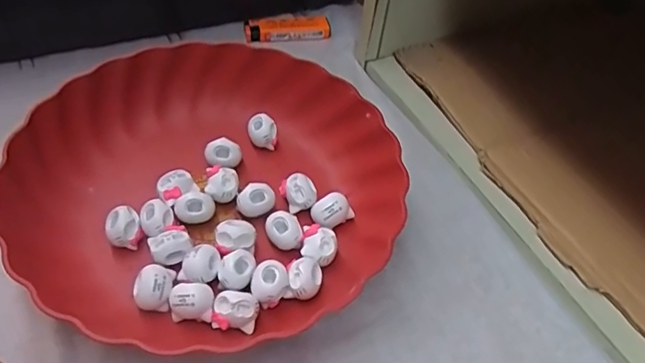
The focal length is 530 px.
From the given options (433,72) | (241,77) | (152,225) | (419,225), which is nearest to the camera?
(152,225)

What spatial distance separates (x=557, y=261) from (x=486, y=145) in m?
0.10

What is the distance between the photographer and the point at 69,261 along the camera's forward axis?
0.32m

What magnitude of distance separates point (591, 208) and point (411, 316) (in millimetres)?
166

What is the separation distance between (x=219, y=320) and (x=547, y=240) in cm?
22.5

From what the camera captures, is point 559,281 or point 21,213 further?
point 559,281

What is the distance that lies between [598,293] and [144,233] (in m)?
0.29

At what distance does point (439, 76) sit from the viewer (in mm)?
470

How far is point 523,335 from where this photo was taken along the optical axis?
328 millimetres

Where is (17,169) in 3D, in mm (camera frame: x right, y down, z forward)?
(-188, -8, 319)

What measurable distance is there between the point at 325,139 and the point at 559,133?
189 millimetres

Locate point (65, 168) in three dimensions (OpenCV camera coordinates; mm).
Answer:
(-183, -9, 370)

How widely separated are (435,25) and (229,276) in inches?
12.12

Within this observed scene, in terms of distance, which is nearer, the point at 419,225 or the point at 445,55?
the point at 419,225

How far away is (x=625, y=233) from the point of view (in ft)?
1.25

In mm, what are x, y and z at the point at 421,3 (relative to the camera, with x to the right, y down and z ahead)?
(85, -154, 467)

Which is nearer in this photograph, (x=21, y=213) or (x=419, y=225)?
(x=21, y=213)

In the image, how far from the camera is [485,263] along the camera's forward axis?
0.36 m

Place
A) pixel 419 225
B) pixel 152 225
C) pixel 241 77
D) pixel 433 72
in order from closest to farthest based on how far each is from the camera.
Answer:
pixel 152 225 < pixel 419 225 < pixel 241 77 < pixel 433 72

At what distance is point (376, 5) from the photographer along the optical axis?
1.480 feet

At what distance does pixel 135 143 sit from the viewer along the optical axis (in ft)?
1.35

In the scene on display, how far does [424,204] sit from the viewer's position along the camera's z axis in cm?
39.2

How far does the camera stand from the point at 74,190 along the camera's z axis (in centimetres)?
36.2
